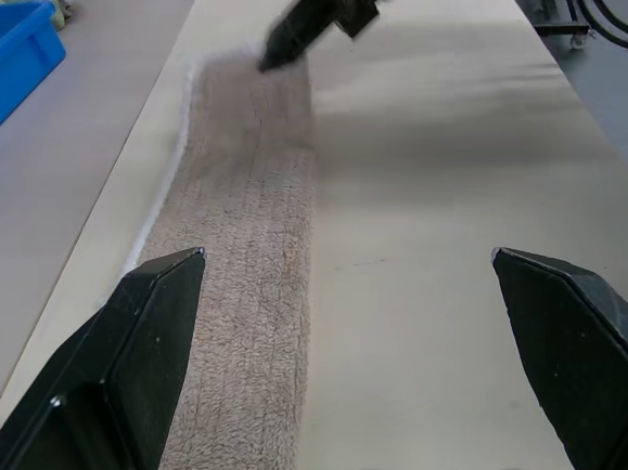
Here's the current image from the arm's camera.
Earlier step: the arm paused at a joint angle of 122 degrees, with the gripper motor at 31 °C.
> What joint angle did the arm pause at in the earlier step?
The arm paused at a joint angle of 122 degrees.
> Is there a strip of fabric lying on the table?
Yes, there is.
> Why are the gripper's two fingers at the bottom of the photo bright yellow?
The gripper's fingers are not yellow; they are black.
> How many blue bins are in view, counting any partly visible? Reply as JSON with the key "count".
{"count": 1}
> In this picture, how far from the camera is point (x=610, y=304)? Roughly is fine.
About 7 centimeters.
